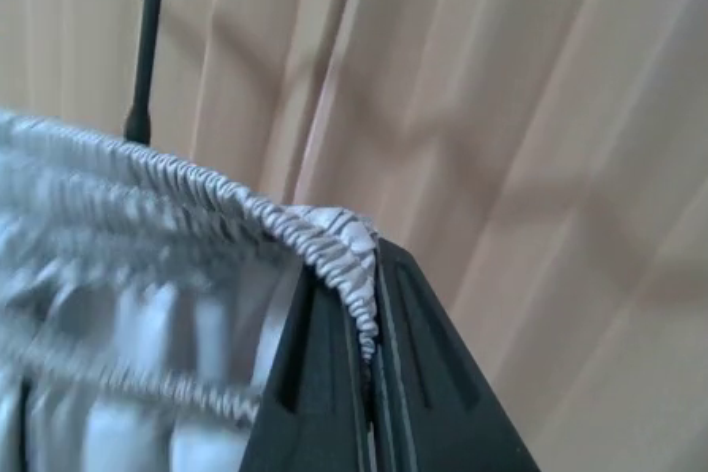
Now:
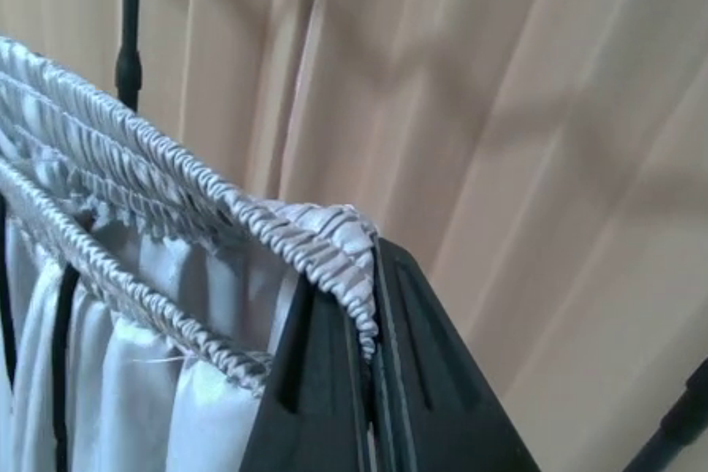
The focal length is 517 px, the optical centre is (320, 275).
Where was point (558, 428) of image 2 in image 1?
out of view
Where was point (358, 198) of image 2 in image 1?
hidden
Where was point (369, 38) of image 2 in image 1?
[381, 109]
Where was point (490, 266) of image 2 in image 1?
[496, 345]
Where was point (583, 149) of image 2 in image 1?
[596, 233]
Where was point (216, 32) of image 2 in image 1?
[228, 94]
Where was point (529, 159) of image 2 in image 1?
[540, 238]
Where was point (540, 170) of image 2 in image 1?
[551, 251]
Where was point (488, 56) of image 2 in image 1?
[501, 134]
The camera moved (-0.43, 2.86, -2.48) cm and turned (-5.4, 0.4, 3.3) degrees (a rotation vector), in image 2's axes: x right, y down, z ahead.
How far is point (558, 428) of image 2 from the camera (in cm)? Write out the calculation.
Same point in image 1: out of view, so can't triangulate
Depth by eye: about 81.2 cm
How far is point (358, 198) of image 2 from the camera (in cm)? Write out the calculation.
Same point in image 1: hidden, so can't triangulate
Depth by eye: about 81.2 cm
